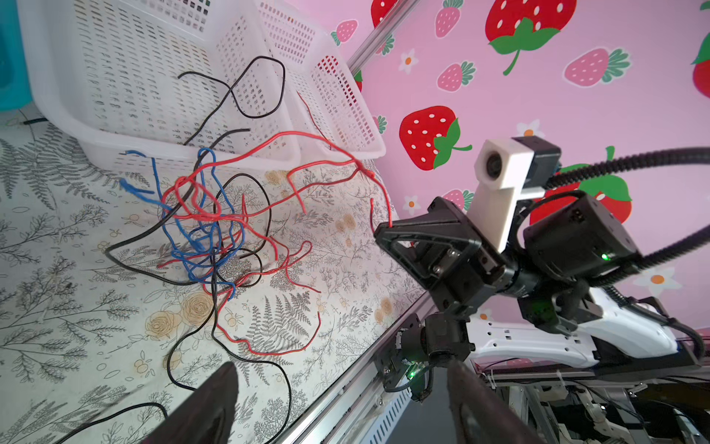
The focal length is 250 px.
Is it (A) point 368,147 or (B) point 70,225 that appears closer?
(B) point 70,225

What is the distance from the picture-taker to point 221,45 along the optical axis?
1.500ft

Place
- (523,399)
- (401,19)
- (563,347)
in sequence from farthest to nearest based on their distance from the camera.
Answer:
(523,399) > (401,19) > (563,347)

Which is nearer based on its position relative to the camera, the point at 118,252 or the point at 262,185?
the point at 118,252

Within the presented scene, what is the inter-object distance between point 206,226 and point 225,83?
0.825 feet

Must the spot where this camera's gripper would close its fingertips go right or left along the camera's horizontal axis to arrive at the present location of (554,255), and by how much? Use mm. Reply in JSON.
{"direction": "right", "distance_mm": 197}

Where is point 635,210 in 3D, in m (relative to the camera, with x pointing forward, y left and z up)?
(0.509, -0.596, 0.045)

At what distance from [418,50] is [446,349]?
29.40 inches

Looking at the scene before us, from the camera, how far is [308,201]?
0.515 meters

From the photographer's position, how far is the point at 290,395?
34.9 cm

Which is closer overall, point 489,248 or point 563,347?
point 489,248

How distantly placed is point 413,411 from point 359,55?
0.942 metres

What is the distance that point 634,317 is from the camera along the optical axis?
310 millimetres

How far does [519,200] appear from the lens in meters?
0.201

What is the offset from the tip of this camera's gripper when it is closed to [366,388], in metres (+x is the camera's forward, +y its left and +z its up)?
(0.355, -0.041, -0.211)

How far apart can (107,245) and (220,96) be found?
0.977 ft

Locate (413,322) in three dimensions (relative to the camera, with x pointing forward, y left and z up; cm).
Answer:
(60.3, -16.7, -20.3)

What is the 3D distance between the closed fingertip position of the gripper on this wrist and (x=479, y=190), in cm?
20.3

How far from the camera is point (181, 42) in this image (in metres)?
0.426

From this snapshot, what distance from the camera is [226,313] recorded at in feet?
1.084

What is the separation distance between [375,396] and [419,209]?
52.2 cm

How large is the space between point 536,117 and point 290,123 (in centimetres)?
57.3

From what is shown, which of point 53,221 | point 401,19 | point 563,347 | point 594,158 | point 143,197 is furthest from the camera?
point 401,19

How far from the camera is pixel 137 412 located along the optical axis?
0.241m

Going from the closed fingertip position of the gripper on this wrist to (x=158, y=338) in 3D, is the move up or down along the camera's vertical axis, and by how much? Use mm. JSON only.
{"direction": "down", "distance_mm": 57}

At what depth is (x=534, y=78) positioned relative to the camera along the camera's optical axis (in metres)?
0.572

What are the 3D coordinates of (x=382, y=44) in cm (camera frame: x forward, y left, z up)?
(78.7, -12.0, 55.8)
